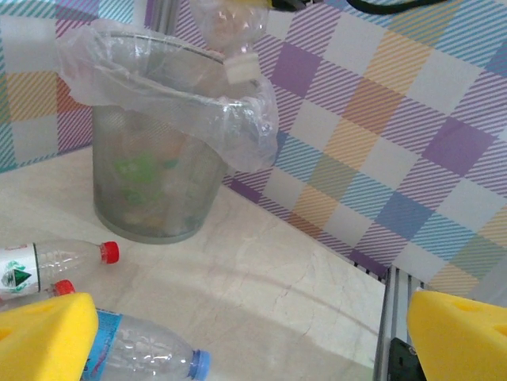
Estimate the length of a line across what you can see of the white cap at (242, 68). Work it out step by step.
True size: about 2.4 cm
Edges: (240, 55), (245, 81)
Apparent size = sqrt((245 - 240)^2 + (81 - 55)^2) = 26 px
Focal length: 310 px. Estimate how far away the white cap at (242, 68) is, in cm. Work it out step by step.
Depth = focal length * true size / apparent size = 310 * 2.4 / 26 = 28.6 cm
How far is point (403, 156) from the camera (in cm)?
62.8
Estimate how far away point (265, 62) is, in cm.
67.6
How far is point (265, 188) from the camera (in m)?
0.796
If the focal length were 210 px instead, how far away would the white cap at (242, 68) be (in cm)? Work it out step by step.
Depth = focal length * true size / apparent size = 210 * 2.4 / 26 = 19.4 cm
